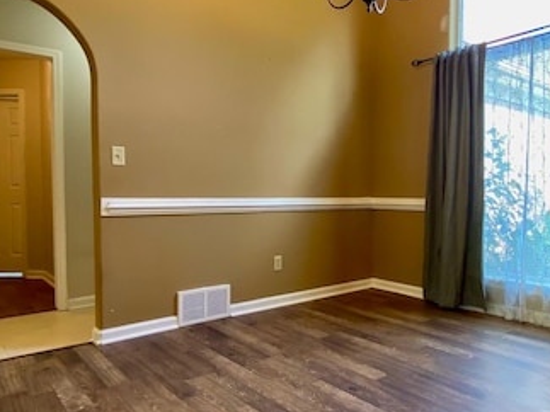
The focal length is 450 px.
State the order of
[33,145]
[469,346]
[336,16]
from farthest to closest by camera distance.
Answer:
[33,145], [336,16], [469,346]

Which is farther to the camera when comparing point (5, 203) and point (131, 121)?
point (5, 203)

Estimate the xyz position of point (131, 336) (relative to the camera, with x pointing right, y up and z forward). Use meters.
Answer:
(-0.86, -0.83, 3.03)

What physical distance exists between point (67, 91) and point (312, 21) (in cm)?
211

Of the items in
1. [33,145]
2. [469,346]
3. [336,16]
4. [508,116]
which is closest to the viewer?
[469,346]

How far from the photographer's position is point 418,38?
372cm

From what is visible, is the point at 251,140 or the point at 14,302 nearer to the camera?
the point at 251,140

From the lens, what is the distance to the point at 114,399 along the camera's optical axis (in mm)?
2178

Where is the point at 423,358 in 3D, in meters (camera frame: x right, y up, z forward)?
(0.85, -0.86, 2.40)

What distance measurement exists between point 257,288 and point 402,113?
1.99m

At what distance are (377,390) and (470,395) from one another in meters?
0.43

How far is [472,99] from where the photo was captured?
3.18 meters

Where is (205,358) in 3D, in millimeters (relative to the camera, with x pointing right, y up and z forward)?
(-360, -861, 2617)

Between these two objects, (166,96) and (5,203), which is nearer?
(166,96)

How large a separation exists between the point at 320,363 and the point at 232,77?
7.05 ft

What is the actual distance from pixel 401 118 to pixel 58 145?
2859 millimetres

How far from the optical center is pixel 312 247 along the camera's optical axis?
3.87 metres

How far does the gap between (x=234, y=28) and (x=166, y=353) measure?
2306 millimetres

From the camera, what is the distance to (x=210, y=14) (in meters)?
3.32

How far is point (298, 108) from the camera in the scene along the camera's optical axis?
3.75m

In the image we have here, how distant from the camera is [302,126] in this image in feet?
12.4

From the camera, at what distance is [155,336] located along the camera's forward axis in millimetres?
3044

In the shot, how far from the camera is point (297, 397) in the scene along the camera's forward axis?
2.04m
